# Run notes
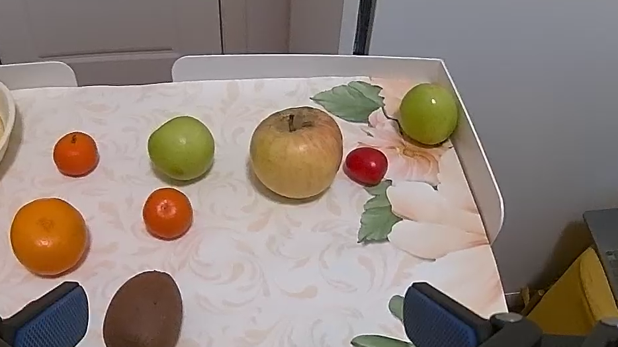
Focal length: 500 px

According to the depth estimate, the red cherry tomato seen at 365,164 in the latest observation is 15.5 in from the camera.
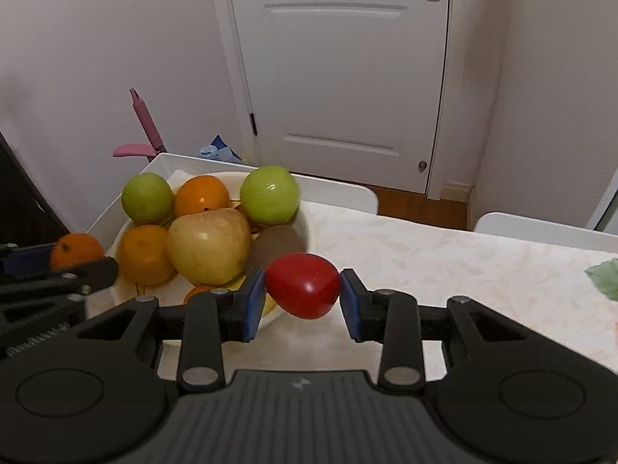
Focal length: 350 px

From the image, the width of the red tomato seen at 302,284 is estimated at 1.2 in.
